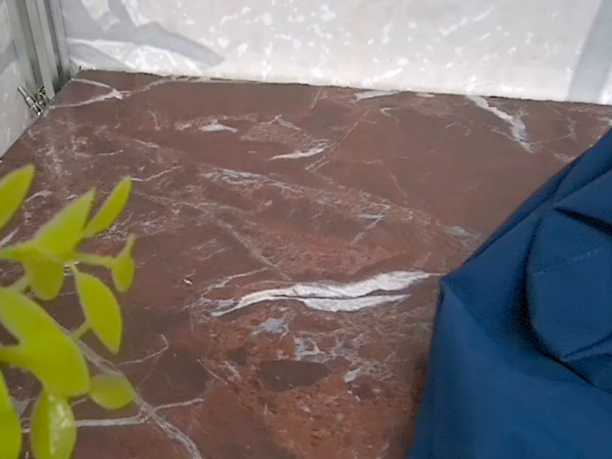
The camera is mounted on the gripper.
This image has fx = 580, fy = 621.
what depth is the spot at pixel 430,206 at
A. 67 cm
B. 33 cm
C. 139 cm
D. 16 cm
B
what depth is the spot at pixel 456,396 at
A. 3 cm
B. 11 cm
C. 20 cm
D. 6 cm
C
what depth is the spot at pixel 262,292 at
A. 12 cm
B. 59 cm
C. 27 cm
C
what depth is the spot at pixel 103,443 at
A. 12 cm
B. 33 cm
C. 20 cm
D. 8 cm
C
what depth is the spot at pixel 108,129 at
A. 37 cm
B. 127 cm
C. 68 cm
A
what depth is the spot at pixel 344,318 at
A. 26 cm
B. 16 cm
C. 6 cm
D. 9 cm
A
In this image, is the spot at pixel 265,27 over 81 cm away from the camera?
A. No
B. Yes
A
Now find how far the spot at pixel 344,318 is from the spot at pixel 103,443.
A. 8 cm
B. 17 cm
C. 11 cm
D. 5 cm
C
